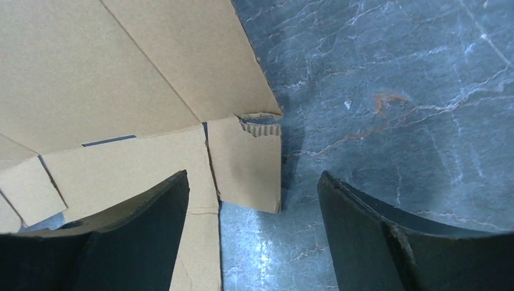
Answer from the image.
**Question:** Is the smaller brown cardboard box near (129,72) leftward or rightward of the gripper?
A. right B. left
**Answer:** B.

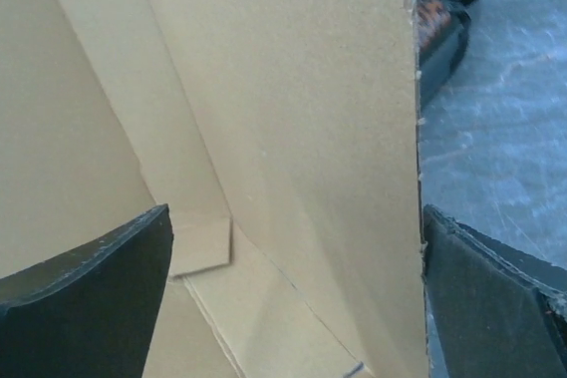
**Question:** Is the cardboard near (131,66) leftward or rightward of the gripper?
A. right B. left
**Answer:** B.

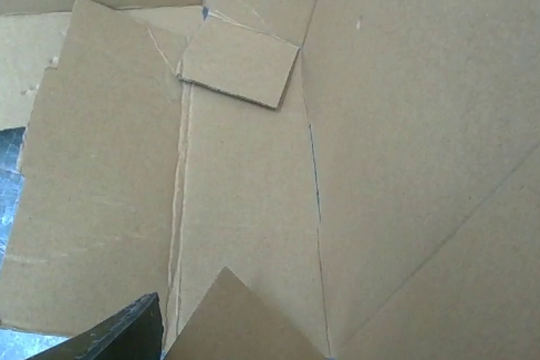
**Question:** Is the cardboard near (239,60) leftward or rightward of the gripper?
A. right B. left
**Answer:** B.

